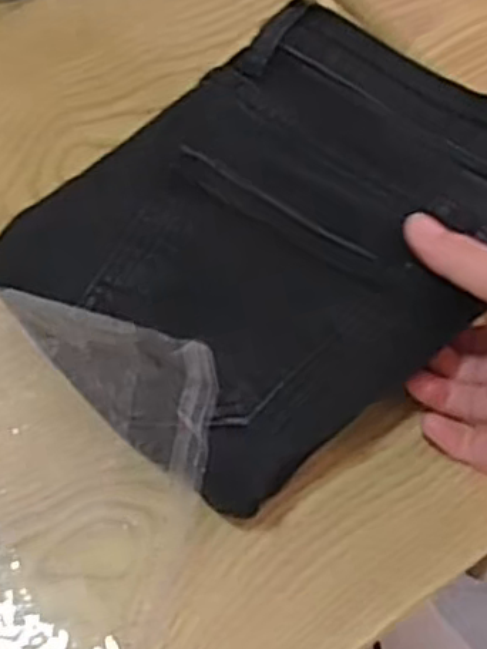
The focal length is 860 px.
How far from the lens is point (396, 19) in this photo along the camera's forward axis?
537 mm

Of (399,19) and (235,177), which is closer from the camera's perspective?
(235,177)

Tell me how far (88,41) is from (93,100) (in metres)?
0.050

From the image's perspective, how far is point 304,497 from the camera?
394 millimetres

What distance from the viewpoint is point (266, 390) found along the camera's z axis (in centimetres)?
35.4

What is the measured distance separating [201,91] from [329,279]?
4.74 inches

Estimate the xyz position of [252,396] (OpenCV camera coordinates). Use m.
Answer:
(0.004, 0.030, 0.355)

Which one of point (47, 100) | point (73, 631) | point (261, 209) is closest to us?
point (73, 631)

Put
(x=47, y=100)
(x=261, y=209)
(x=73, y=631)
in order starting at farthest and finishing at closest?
(x=47, y=100)
(x=261, y=209)
(x=73, y=631)

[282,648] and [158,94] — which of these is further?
[158,94]

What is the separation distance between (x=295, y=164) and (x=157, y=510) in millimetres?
172

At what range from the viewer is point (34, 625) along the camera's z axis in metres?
0.357

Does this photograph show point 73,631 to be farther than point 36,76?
No

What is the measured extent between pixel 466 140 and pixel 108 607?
0.267 meters

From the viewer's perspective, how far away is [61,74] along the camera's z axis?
515mm

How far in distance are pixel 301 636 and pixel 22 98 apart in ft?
1.116

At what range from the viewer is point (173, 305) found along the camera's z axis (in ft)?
1.253

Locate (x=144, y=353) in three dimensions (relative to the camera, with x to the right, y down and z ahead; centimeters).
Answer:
(-4.1, 1.2, 35.3)

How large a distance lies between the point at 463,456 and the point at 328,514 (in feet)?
0.218

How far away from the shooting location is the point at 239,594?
370mm

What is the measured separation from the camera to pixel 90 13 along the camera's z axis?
1.769ft

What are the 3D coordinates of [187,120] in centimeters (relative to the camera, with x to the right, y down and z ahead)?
(-2.8, -9.8, 42.0)

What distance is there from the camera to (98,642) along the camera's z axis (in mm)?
354
